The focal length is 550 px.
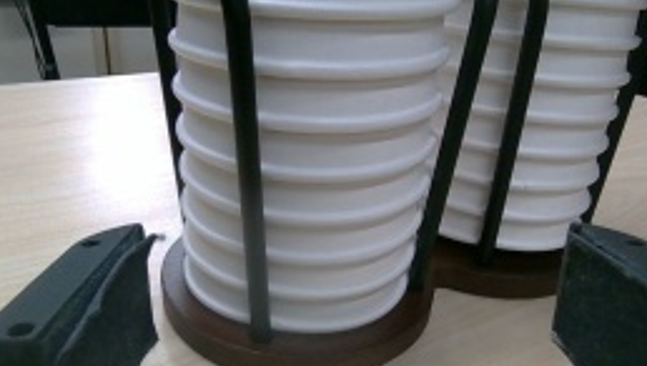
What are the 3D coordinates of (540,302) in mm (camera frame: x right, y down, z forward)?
(90, 50, 228)

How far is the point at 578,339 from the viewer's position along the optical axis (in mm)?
94

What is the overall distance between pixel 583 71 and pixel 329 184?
4.31 inches

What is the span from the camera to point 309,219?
0.16 m

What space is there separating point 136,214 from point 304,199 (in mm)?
142

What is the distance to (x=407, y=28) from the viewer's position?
147 millimetres

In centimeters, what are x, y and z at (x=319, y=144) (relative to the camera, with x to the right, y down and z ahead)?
(-0.1, -1.1, 15.2)

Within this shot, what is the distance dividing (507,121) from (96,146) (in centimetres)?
25.6

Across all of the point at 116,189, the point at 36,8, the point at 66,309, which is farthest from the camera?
the point at 36,8

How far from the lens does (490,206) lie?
217 millimetres

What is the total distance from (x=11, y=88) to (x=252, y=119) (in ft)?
1.26

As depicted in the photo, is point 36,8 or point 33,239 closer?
point 33,239

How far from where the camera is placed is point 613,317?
3.34 inches

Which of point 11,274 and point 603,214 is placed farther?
point 603,214

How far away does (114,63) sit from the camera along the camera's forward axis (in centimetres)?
150.7

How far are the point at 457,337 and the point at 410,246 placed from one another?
41 mm

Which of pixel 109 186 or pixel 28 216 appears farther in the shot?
pixel 109 186

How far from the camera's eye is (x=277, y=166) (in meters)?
0.15

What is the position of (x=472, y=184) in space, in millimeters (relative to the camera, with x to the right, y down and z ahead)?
(59, 1, 221)

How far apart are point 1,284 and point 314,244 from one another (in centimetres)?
13.6

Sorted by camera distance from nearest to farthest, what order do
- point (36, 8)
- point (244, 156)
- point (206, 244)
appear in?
point (244, 156), point (206, 244), point (36, 8)

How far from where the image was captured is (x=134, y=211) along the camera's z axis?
0.27m

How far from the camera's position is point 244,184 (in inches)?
5.97
